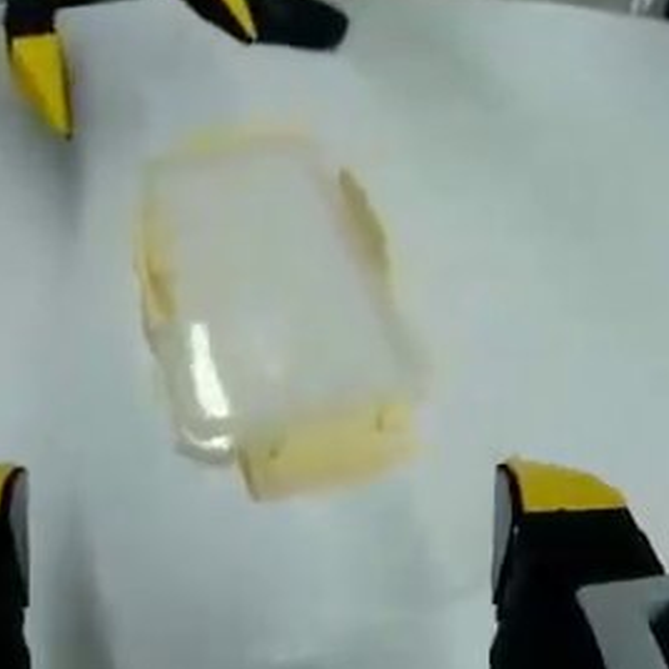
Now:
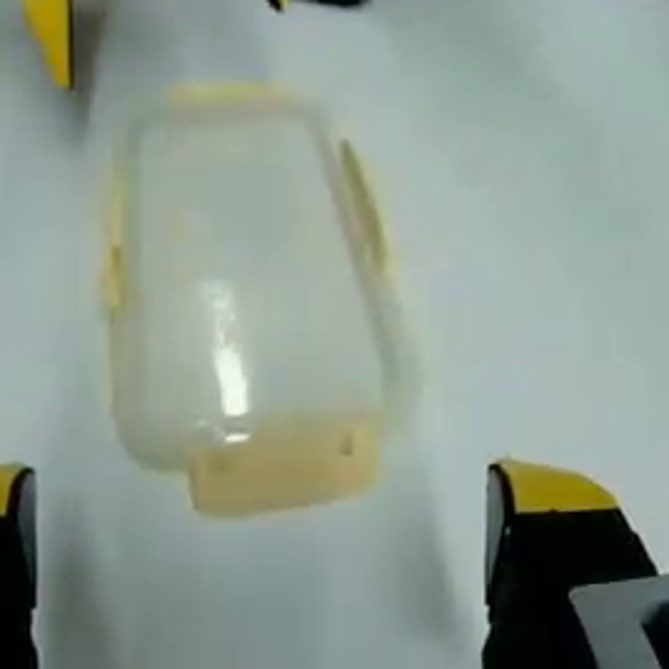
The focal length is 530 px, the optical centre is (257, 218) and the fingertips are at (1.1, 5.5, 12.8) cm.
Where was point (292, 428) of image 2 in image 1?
[328, 414]
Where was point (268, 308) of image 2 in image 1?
[290, 319]
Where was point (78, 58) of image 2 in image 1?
[73, 106]
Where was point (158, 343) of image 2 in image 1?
[201, 355]
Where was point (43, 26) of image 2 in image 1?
[40, 74]
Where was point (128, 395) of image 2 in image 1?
[182, 402]
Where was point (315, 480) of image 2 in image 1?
[357, 456]
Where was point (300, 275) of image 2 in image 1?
[315, 288]
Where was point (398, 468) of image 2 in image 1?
[424, 440]
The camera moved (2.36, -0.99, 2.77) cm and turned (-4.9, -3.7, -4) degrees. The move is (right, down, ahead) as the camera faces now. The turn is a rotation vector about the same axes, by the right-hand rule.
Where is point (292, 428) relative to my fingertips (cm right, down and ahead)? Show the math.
In image 1: (328, 414)
Lens distortion: small
Corrected for the turn = (328, 414) rotated by (4.9, 3.7, 4) degrees = (349, 371)
Parallax in x = 349 - 292 = 57 px
Pixels from centre = 349 - 257 = 92 px
Depth = (focal length * move right - pixels from centre * move ahead) / parallax = (530 * 2.36 - 92 * 2.77) / 57 = (1250.8 - 254.84) / 57 = 995.96 / 57 = 17.5 cm
Right of the camera: about 1.2 cm
Down from the camera: about 7.4 cm
Offset = (right, down, depth) - fingertips = (1.2, 7.4, 17.5) - (1.1, 5.5, 12.8) = (0.1, 1.9, 4.7) cm
Between the fingers? no
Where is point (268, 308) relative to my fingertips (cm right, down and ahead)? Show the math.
In image 1: (290, 319)
Lens distortion: small
Corrected for the turn = (290, 319) rotated by (4.9, 3.7, 4) degrees = (318, 276)
Parallax in x = 318 - 268 = 50 px
Pixels from centre = 318 - 257 = 61 px
Depth = (focal length * move right - pixels from centre * move ahead) / parallax = (530 * 2.36 - 61 * 2.77) / 50 = (1250.8 - 168.97) / 50 = 1081.83 / 50 = 21.6 cm
Right of the camera = (x - centre x) * depth / focal length = (268 - 257) * 21.6 / 530 = 0.4 cm
Down from the camera = (y - centre y) * depth / focal length = (308 - 218) * 21.6 / 530 = 3.7 cm
Offset = (right, down, depth) - fingertips = (0.4, 3.7, 21.6) - (1.1, 5.5, 12.8) = (-0.7, -1.8, 8.8) cm
Between the fingers? no
